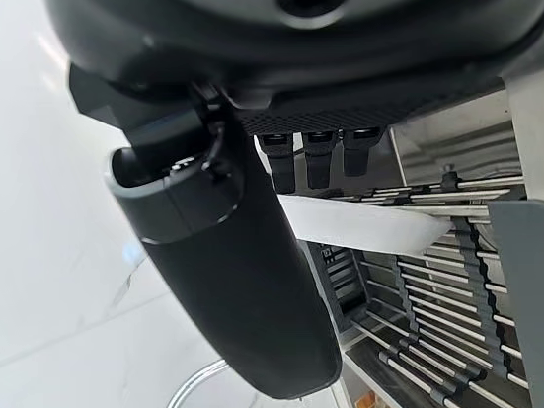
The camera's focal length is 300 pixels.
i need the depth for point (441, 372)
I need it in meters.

Roughly 0.289 metres from the viewpoint.

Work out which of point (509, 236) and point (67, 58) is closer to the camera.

Point (509, 236), by the look of it.

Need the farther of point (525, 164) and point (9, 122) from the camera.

Point (9, 122) is the more distant one.

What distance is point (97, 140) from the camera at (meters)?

Close to 0.481 metres.

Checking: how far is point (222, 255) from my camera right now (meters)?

Roughly 0.063 metres from the viewpoint.

